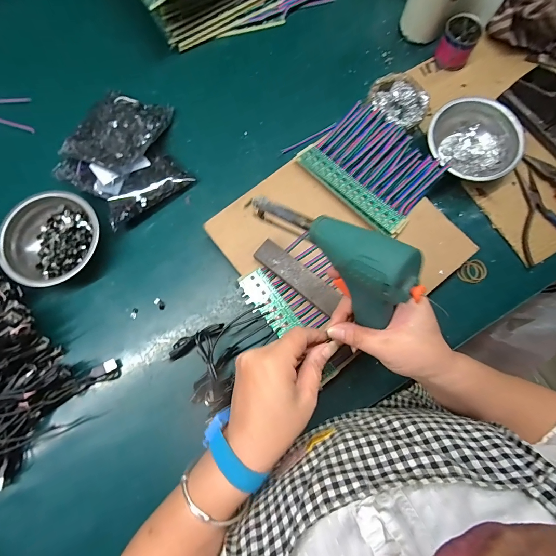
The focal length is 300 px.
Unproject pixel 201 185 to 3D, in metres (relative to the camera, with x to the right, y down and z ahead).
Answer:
(-0.114, -0.139, 0.458)

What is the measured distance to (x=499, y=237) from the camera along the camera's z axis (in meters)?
0.44

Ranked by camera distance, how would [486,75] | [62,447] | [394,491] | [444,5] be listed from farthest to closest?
1. [486,75]
2. [444,5]
3. [62,447]
4. [394,491]

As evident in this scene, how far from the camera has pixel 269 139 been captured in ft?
1.56

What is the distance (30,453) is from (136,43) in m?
0.62

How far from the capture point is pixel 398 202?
15.90 inches

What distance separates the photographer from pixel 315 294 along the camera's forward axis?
0.37m

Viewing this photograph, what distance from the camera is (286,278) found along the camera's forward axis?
0.38m

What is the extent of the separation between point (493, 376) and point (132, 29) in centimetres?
70.6

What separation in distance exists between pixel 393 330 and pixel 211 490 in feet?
0.70

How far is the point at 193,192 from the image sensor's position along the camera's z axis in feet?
1.49

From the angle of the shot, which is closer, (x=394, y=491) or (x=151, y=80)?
(x=394, y=491)

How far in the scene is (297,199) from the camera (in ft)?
1.37

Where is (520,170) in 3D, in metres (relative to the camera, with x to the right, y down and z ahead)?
(0.361, -0.160, 0.453)

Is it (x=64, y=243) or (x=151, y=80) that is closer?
(x=64, y=243)

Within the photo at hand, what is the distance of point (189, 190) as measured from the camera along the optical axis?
17.99 inches

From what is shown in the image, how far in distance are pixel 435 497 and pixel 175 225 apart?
423 millimetres

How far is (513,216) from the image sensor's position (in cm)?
43.9

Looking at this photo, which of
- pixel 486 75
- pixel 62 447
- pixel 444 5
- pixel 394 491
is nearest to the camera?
pixel 394 491

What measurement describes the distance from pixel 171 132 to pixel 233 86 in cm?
12.7

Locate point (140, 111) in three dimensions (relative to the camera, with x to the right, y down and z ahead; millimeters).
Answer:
(-205, -248, 455)

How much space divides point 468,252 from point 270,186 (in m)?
0.27
